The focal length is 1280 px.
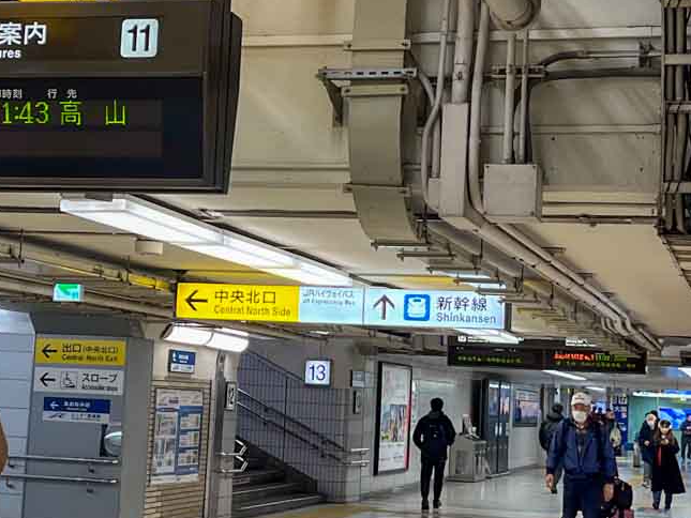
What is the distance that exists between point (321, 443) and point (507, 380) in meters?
13.3

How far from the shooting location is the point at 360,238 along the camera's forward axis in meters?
8.71

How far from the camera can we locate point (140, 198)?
6.18 metres

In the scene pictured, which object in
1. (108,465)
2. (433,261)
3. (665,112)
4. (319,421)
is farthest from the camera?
(319,421)

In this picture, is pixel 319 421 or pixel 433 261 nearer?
pixel 433 261

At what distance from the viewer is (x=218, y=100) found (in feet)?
9.10

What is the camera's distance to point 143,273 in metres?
11.2

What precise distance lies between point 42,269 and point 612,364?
373 inches

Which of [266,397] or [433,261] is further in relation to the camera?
[266,397]

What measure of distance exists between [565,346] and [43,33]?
49.0 feet

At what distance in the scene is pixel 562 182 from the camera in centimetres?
443

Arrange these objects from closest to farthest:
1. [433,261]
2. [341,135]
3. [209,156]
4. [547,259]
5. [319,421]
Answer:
[209,156]
[341,135]
[433,261]
[547,259]
[319,421]

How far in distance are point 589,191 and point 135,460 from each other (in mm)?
10354

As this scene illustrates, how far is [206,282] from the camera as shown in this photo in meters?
12.0

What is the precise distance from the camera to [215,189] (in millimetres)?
2820

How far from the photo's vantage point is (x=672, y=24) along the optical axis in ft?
12.6

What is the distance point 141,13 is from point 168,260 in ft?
25.7

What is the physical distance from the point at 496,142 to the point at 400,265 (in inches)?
247

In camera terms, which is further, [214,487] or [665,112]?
[214,487]

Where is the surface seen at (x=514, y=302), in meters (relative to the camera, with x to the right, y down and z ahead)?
(1.27, 0.32, 9.70)

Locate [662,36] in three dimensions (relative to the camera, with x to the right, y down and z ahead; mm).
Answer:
(995, -698, 4068)

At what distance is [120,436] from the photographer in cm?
1375

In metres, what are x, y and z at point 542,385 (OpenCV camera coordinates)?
(5.86, 3.78, 38.63)
